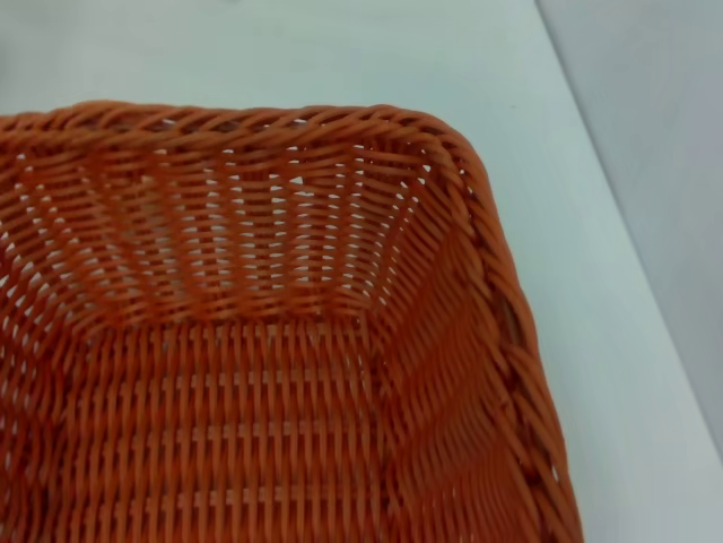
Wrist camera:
- What's the distance from my viewpoint to the orange basket located at <284, 341>? [cm]
- It's 32.5 cm away.
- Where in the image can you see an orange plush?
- I can't spot any orange plush.
